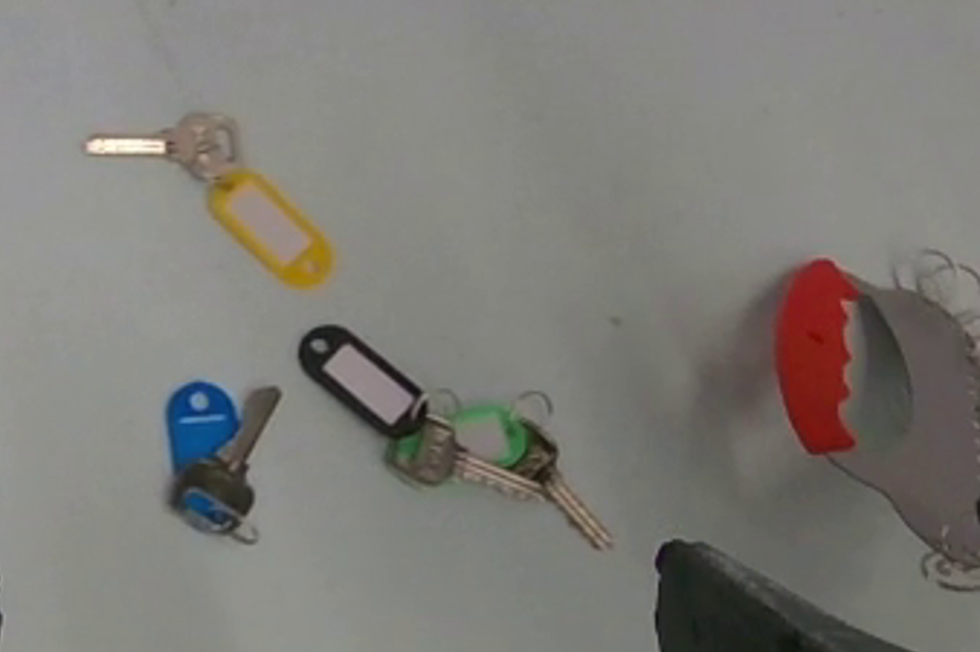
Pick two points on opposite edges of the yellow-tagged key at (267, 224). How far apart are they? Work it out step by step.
True size ~ 4.8 cm
Edge pixels: (219, 177), (322, 279)
Size in pixels = sqrt((322 - 219)**2 + (279 - 177)**2) = 145 px
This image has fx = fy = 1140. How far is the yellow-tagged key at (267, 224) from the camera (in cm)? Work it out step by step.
Distance from the camera = focal length * true size / size in pixels = 1140 * 4.8 / 145 = 37.7 cm
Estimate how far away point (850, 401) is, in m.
0.41
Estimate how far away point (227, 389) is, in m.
0.36
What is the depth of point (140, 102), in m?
0.38
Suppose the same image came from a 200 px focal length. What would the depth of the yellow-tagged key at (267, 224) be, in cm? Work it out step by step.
Distance from the camera = focal length * true size / size in pixels = 200 * 4.8 / 145 = 6.6 cm
